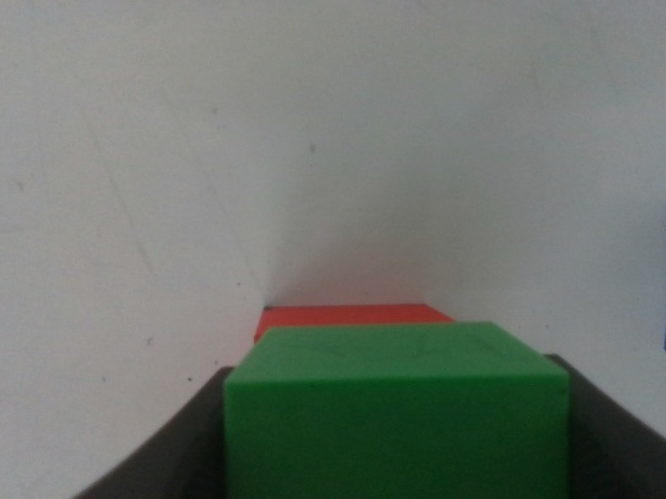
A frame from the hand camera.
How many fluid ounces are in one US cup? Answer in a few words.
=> 8 fluid ounces
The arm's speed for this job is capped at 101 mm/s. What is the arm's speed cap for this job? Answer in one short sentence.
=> The arm's speed is capped at 101 mm/s.
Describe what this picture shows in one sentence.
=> A green block sits between dark gripper fingers in front of a red block on a pale, lightly marked surface, with a sliver of something dark blue at the right edge.
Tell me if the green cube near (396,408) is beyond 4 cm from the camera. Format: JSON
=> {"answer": true}
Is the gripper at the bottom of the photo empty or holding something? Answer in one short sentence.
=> The gripper is holding something.
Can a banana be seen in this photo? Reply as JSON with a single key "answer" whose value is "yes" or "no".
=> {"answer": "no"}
